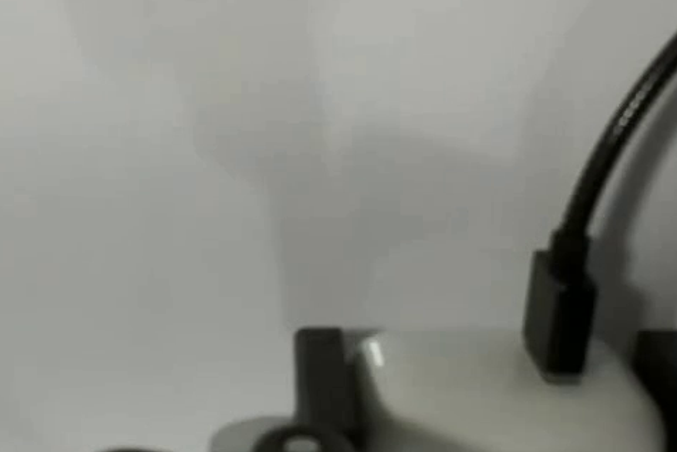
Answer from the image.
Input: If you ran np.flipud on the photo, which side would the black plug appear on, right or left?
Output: right
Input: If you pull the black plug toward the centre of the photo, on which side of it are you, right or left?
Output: left
